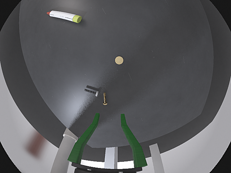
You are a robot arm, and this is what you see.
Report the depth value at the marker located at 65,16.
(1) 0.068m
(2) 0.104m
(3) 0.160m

(2) 0.104m

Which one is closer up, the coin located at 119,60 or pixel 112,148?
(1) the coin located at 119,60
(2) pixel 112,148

(1) the coin located at 119,60

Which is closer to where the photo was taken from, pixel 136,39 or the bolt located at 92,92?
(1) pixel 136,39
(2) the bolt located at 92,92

(1) pixel 136,39

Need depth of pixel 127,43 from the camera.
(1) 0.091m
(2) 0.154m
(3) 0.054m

(2) 0.154m

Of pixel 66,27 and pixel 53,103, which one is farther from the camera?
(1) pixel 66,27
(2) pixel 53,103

(2) pixel 53,103

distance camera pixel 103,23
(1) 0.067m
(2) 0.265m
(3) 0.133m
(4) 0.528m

(3) 0.133m

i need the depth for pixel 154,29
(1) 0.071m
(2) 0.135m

(2) 0.135m

